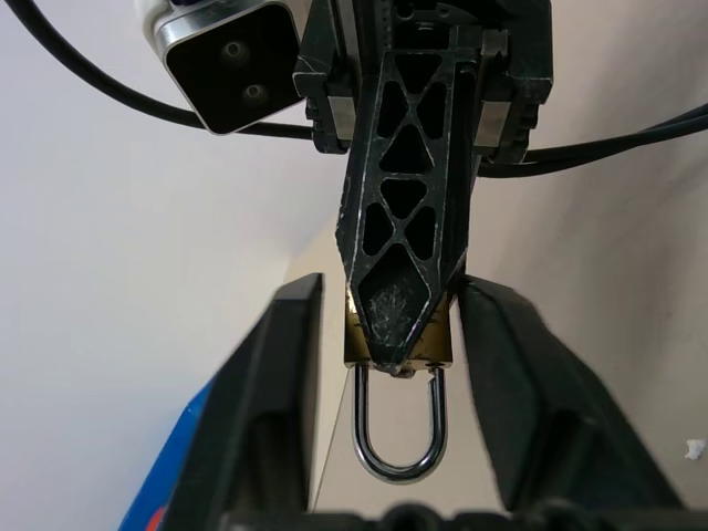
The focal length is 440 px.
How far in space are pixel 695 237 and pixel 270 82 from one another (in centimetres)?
15.8

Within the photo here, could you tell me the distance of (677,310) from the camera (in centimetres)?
14.6

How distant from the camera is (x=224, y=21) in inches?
4.89

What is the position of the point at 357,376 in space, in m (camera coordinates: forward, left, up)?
(0.091, -0.001, -0.023)

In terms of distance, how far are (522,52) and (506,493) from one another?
9.1 cm

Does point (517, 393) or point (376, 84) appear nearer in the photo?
point (517, 393)

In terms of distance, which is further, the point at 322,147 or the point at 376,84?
the point at 322,147

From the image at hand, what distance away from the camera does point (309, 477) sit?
7.1cm

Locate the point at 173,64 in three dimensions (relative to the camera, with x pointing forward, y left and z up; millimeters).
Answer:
(125, 52, 58)

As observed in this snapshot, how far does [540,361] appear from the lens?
0.068m

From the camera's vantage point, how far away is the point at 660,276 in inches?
6.24

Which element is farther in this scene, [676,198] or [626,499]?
[676,198]

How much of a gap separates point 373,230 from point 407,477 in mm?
51

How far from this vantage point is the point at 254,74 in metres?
0.137

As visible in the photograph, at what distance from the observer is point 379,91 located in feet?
0.304

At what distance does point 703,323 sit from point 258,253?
26.29 inches

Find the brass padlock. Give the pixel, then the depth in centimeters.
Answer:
[435,339], 8.7 centimeters

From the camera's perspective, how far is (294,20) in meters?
0.130
